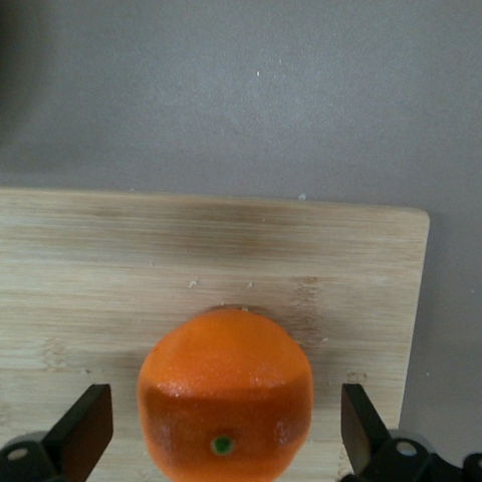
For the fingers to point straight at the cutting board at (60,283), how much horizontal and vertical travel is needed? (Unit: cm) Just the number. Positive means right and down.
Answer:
(-8.2, -4.2)
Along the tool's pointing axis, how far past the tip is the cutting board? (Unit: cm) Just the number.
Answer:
2.5
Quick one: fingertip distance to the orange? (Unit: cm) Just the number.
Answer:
2.3
